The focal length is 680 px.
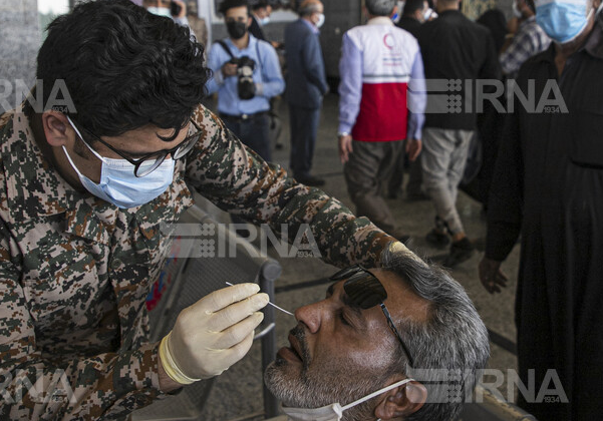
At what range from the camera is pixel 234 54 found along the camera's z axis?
579 centimetres

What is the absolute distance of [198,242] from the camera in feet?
8.81

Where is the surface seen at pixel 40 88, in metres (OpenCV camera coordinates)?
(-0.55, -0.26, 1.45)

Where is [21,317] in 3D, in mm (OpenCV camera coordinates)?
(-613, 234, 1498)

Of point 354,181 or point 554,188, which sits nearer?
point 554,188

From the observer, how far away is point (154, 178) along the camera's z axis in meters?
1.58

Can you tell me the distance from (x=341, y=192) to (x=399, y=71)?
1986mm

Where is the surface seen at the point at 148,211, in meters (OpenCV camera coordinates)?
(-0.40, 0.00, 1.77)

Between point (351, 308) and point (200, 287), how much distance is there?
1199 millimetres

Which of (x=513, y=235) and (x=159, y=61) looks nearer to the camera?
(x=159, y=61)

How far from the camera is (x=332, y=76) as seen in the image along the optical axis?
15300 millimetres

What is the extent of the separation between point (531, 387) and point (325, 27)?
13387mm

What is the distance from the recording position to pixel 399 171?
7.02 metres

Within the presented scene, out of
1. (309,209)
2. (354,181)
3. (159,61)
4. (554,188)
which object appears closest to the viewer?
(159,61)

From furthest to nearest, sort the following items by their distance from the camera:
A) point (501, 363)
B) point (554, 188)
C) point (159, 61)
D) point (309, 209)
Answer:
point (501, 363)
point (554, 188)
point (309, 209)
point (159, 61)

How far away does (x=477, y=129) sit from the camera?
5852 millimetres

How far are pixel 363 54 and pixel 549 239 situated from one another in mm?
3145

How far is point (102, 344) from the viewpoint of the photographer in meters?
1.82

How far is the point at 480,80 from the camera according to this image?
543 centimetres

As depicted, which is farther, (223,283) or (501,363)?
(501,363)

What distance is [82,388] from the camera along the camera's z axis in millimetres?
1383

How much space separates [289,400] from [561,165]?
139 cm

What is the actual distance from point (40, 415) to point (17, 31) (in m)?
4.37
